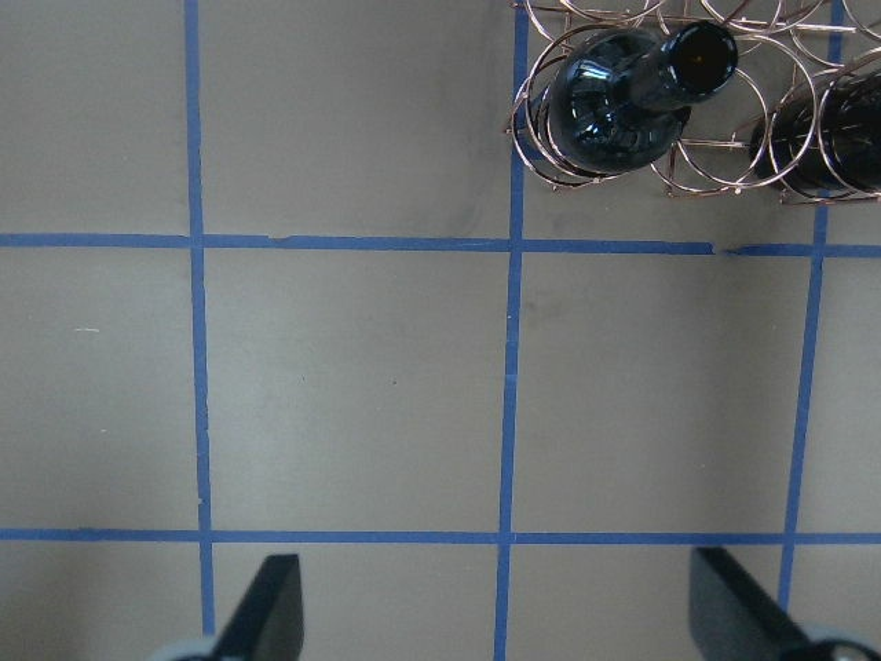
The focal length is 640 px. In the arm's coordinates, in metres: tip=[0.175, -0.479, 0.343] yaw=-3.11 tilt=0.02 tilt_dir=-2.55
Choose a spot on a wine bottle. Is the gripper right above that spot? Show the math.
Wine bottle: pixel (622, 92)
Going straight down, the gripper lands at: (454, 367)
Offset right in the image ≈ 0.073 m
Offset up in the image ≈ 0.154 m
Image right, in the arm's axes = (cos(yaw), sin(yaw)) = (cos(-3.11), sin(-3.11)) = (-1.000, -0.032)
Image up, in the arm's axes = (-sin(yaw), cos(yaw)) = (0.032, -1.000)
Move = offset right * image right + offset up * image up = 0.073 * (-1.000, -0.032) + 0.154 * (0.032, -1.000) = (-0.068, -0.156) m
Goal = tip + move = (0.175, -0.479) + (-0.068, -0.156) = (0.107, -0.635) m
Length of the move = sqrt((-0.068)^2 + (-0.156)^2) = 0.170 m
Lined up (within 0.02 m)? 0.170 >= 0.02, so no
